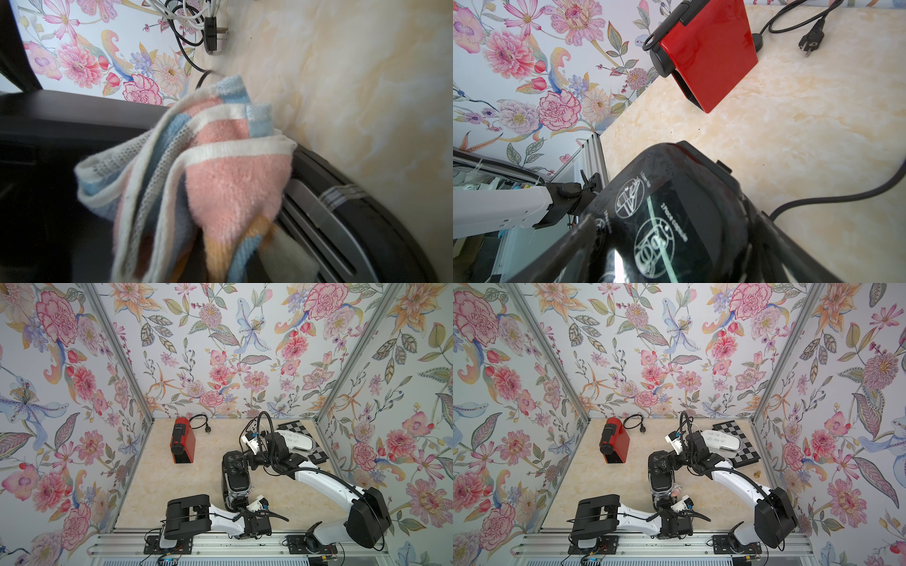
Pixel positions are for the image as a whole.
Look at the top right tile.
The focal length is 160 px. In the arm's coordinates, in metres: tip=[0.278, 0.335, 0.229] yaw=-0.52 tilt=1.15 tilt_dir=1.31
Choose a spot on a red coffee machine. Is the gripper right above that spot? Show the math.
Red coffee machine: at (710, 53)
Going straight down, the gripper lands at: (675, 225)
Error right in the image ≈ 0.029 m
Error up in the image ≈ 0.312 m
Image right, in the arm's axes = (cos(yaw), sin(yaw)) = (cos(-0.52), sin(-0.52)) = (0.868, -0.497)
Image up, in the arm's axes = (-sin(yaw), cos(yaw)) = (0.497, 0.868)
Move = error right × image right + error up × image up = 0.029 × (0.868, -0.497) + 0.312 × (0.497, 0.868) = (0.180, 0.256) m
Goal = tip + move = (0.278, 0.335) + (0.180, 0.256) = (0.458, 0.591) m
Distance to move = √(0.180² + 0.256²) = 0.313 m
Lined up (within 0.02 m)? 0.313 ≥ 0.02, so no
